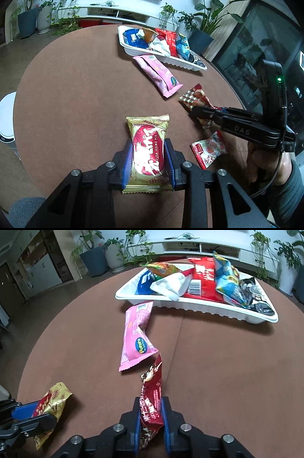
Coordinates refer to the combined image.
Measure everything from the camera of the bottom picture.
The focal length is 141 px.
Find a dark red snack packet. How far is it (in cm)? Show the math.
Location: (152, 387)
Opposite edges: (139, 401), (161, 401)
Size in the image = 161 - 139 = 22 px
Physical size: about 1.7 cm
Depth = focal length * physical size / size in the image = 141 * 1.7 / 22 = 10.9 cm
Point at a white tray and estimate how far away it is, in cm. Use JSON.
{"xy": [196, 305], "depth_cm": 19.7}
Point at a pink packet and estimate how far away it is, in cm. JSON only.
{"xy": [137, 335], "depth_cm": 17.1}
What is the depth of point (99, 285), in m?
0.388
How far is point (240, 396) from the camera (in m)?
0.130
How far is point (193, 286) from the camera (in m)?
0.212
